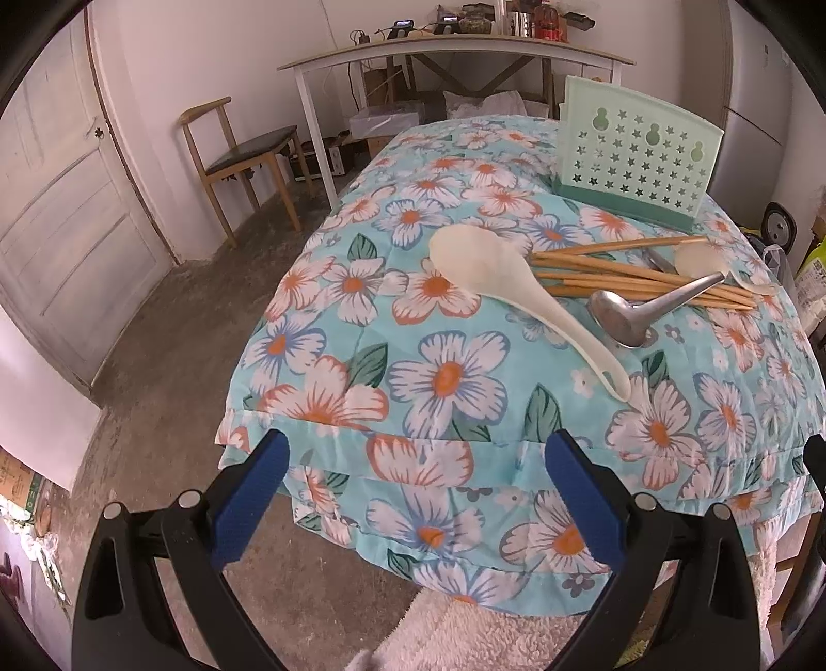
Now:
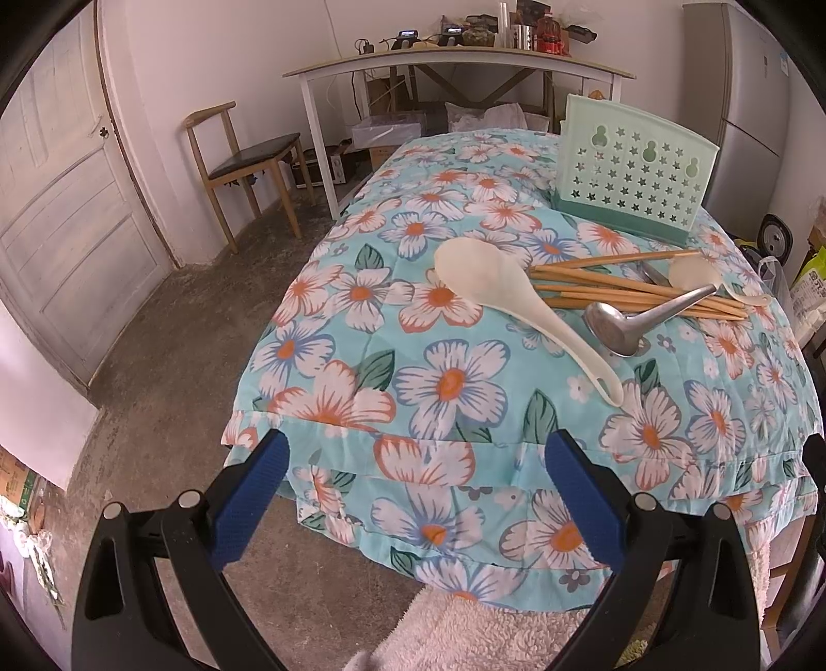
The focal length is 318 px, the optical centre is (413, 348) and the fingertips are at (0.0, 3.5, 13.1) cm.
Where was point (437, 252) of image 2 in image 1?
[432, 240]
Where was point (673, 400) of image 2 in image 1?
[682, 395]
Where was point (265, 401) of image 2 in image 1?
[255, 399]
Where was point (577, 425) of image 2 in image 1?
[582, 421]
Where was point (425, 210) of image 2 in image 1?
[420, 198]
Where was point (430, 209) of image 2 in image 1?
[426, 196]
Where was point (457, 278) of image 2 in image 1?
[453, 267]
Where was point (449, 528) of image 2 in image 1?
[447, 531]
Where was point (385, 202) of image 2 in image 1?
[379, 190]
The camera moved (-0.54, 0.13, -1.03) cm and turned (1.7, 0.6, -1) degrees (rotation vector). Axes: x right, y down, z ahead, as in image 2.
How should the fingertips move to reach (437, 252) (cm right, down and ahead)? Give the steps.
In image 1: (432, 240)
Lens distortion: small
Without the rotation = (432, 240) rotated by (-1.7, -0.6, 1) degrees = (430, 251)
Disparity in x = 430 - 437 = -7 px, too small to triangulate
Depth by eye ≈ 24.4 cm
Right of the camera ≈ 1.9 cm
Down from the camera ≈ -7.6 cm
Offset = (right, down, depth) - fingertips = (1.9, -7.6, 24.4) - (0.0, 3.5, 13.1) = (1.9, -11.1, 11.3) cm
Would closing now pinch that exact spot? no
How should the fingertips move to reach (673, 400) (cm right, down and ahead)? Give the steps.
In image 1: (682, 395)
Lens distortion: too large to triangulate
Depth by eye ≈ 15.0 cm
Right of the camera ≈ 16.6 cm
Down from the camera ≈ 3.4 cm
Offset = (right, down, depth) - fingertips = (16.6, 3.4, 15.0) - (0.0, 3.5, 13.1) = (16.6, -0.1, 1.9) cm
Would closing now pinch that exact spot? no
